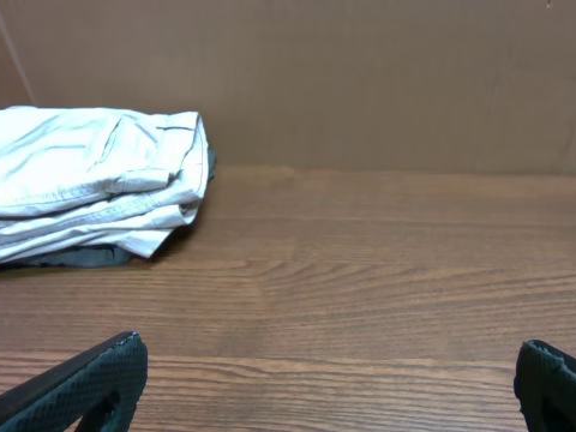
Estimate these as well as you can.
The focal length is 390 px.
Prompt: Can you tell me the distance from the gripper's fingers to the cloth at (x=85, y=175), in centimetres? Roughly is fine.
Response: 39 centimetres.

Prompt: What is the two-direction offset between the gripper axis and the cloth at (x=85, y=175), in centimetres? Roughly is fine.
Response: Left 25 centimetres, down 6 centimetres.

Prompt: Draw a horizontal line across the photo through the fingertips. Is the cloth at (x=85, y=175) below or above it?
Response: Above.

